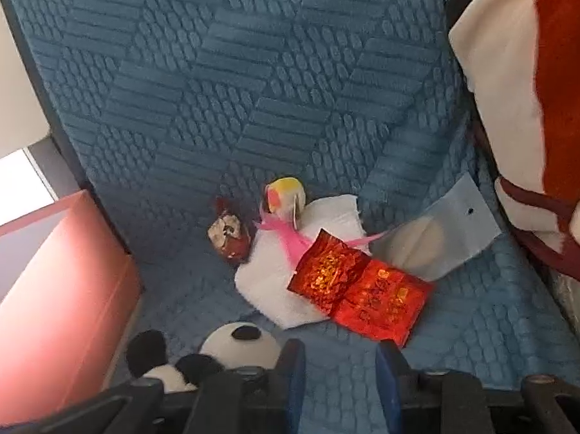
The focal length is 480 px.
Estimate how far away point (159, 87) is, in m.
0.364
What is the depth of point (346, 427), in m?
0.271
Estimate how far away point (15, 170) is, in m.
0.807
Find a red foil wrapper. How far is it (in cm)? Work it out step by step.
Pixel: (384, 301)
Opposite edges: (366, 336), (397, 269)
Size in the image = sqrt((397 - 366)^2 + (336 - 269)^2) = 74 px
Actual size ≈ 5.5 cm
Distance from the camera = focal length * actual size / size in the image = 480 * 5.5 / 74 = 35.7 cm
